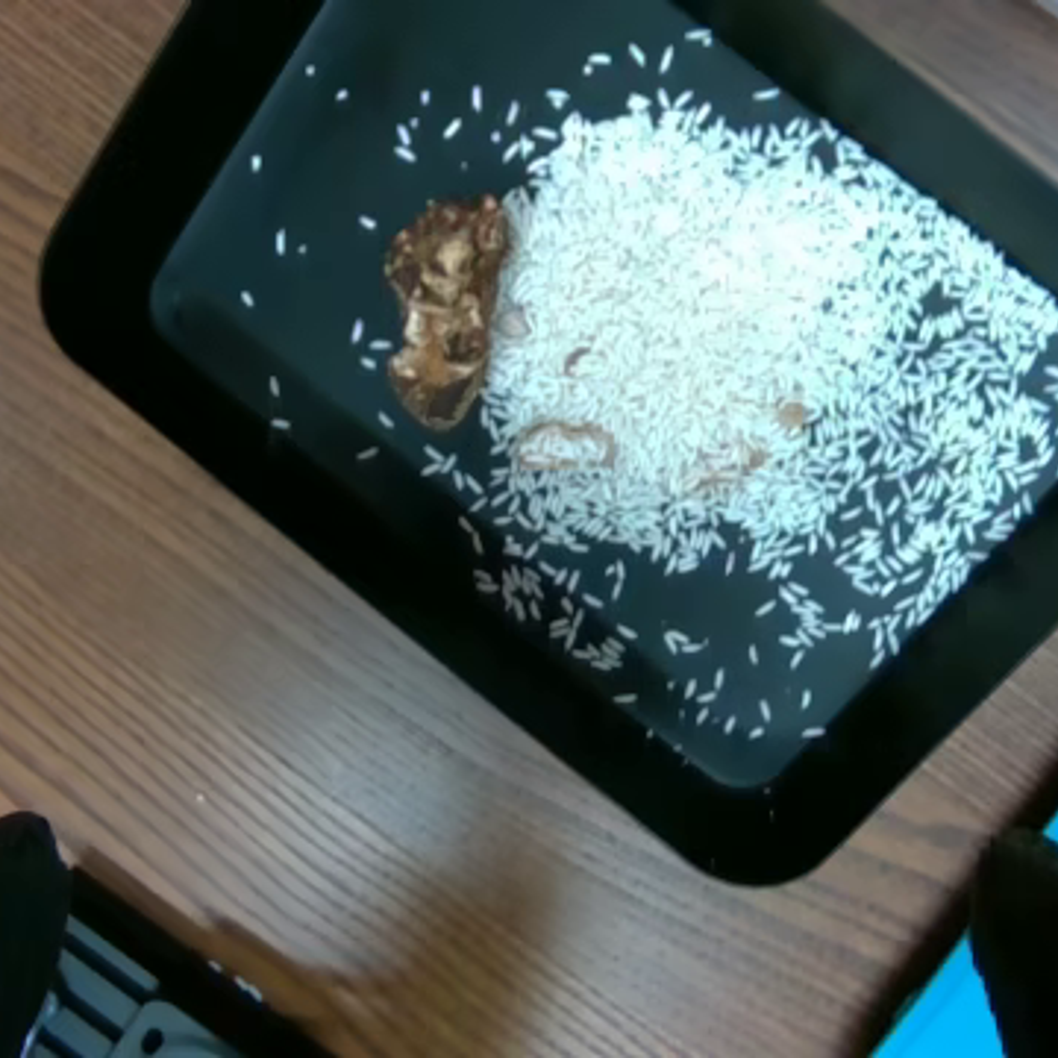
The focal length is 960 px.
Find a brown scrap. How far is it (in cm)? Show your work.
Location: (442, 304)
Edges: (417, 414), (456, 200)
Span in the image = √((456 − 417)² + (414 − 200)²) = 218 px
Real span ≈ 5.9 cm
Depth = focal length × real span / span in the image = 960 × 5.9 / 218 = 26.0 cm
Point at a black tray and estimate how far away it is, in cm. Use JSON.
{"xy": [98, 280], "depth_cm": 27.7}
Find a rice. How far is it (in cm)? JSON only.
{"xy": [759, 351], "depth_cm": 26.6}
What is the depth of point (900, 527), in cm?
26.9
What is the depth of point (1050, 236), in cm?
23.1
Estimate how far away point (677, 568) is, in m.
0.283
